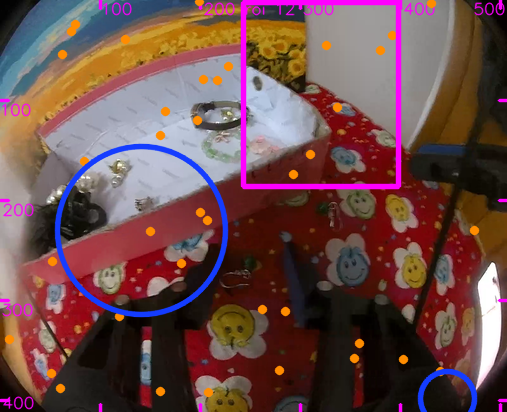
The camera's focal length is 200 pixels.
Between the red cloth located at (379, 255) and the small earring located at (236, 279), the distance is 4.1 in.
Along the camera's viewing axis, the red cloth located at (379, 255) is 4.6 in out.
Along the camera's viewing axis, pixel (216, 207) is 4.4 in out.
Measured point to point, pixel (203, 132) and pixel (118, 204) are 4.5 in apart.
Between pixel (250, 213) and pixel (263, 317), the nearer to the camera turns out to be pixel (263, 317).
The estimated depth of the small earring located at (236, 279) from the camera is 4.5 in.
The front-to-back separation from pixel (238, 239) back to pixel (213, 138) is 2.4 in.
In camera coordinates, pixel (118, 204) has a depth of 5.8 in.
